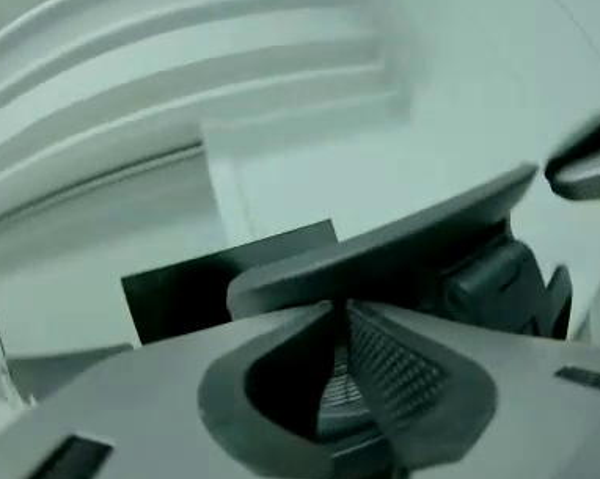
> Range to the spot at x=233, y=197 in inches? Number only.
35
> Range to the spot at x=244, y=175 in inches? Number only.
35
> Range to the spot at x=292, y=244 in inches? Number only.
27
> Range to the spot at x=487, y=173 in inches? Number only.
29
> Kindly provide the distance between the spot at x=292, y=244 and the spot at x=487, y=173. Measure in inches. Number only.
32
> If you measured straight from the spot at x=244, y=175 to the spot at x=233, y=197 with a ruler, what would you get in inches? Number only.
4
